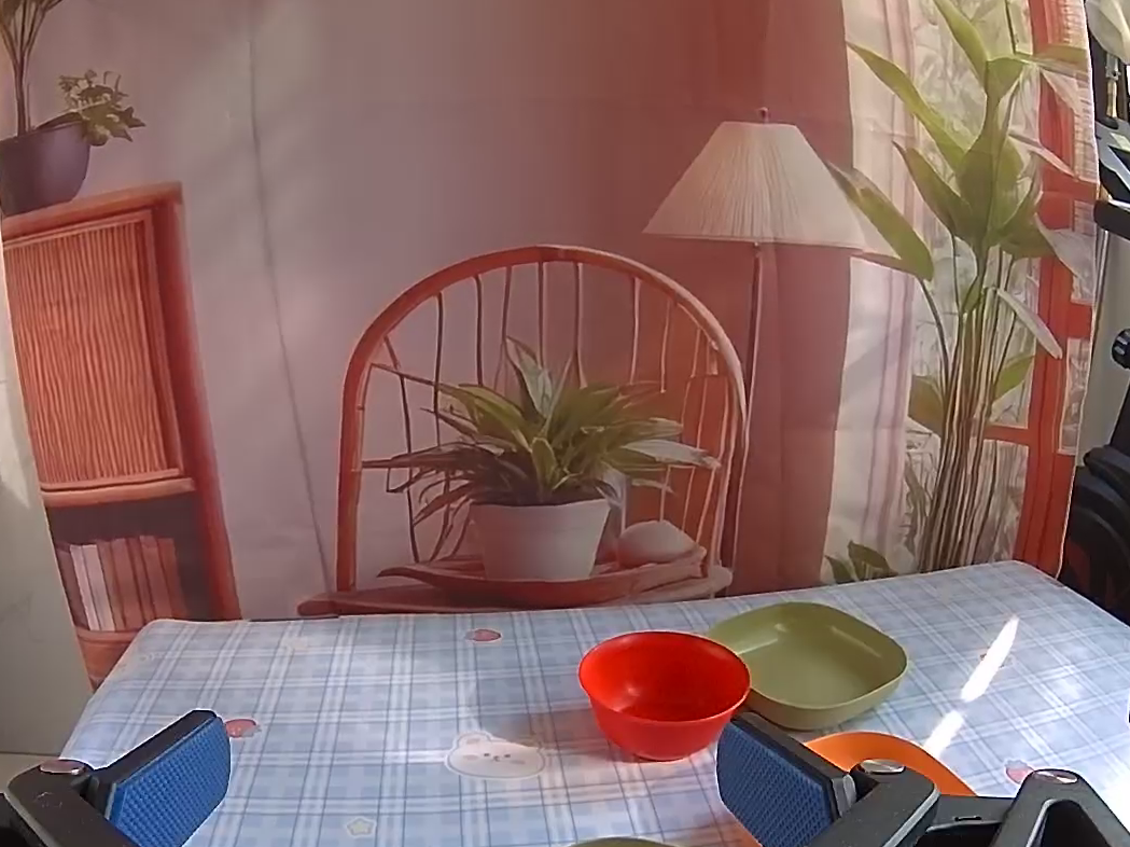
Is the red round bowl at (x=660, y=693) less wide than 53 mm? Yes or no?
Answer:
no
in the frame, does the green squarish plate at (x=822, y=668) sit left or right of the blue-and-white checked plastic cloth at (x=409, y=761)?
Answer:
right
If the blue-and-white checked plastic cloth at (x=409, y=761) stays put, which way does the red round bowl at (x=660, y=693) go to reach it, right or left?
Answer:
left
